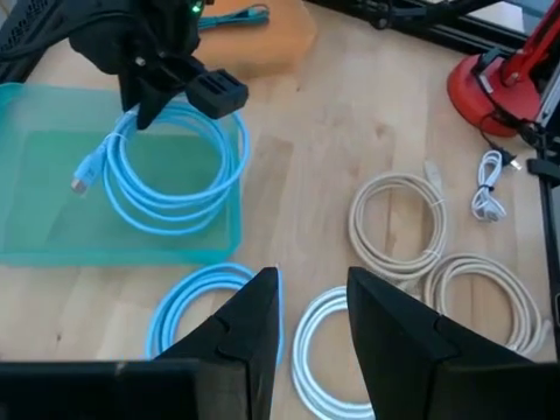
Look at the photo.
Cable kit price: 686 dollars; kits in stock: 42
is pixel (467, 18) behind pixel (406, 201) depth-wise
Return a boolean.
True
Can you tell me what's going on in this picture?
A robot arm is holding a coiled blue cable over a translucent green tray, with several more coiled cables lying nearby.
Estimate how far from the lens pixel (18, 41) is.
0.483 m.
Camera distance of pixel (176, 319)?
0.378 m.
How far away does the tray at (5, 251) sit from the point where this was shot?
0.382 m.
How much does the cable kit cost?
686 dollars
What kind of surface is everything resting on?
The things are on a light wooden tabletop.
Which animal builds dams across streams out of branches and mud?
The beaver
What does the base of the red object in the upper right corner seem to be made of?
Painted metal, by the look of it
